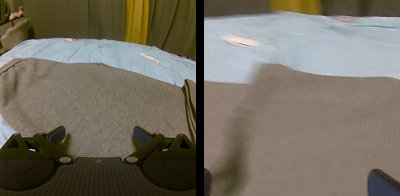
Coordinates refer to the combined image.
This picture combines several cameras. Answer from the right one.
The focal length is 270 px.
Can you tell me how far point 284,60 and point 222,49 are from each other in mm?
131

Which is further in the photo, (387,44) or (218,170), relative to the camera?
(387,44)

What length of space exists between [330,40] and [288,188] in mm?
340

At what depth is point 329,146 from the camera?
257 millimetres

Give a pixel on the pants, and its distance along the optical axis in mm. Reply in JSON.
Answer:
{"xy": [321, 137], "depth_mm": 264}

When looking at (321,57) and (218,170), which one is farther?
(321,57)

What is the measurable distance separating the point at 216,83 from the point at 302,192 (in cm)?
19.1

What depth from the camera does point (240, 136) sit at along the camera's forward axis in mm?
274

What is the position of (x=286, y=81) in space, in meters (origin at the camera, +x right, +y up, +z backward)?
(-0.018, 0.019, -0.315)

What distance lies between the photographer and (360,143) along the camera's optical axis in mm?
256

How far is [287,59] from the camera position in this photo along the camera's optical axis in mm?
447

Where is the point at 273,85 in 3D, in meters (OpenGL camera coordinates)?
(-0.033, 0.014, -0.316)

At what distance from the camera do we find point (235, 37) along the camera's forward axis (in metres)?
0.537

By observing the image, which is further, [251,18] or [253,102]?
[251,18]

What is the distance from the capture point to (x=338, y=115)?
0.901 ft

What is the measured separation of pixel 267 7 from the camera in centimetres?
124.0

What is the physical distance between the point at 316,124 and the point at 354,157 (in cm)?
5.1

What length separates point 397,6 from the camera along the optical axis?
119.1 cm
